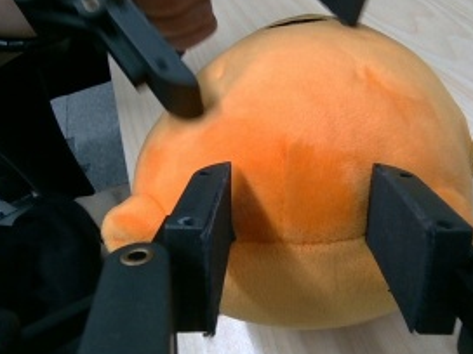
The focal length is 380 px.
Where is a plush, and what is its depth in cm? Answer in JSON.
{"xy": [327, 101], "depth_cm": 11.9}
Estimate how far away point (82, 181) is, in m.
0.504
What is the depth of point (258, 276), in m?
0.110
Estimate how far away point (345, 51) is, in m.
0.128
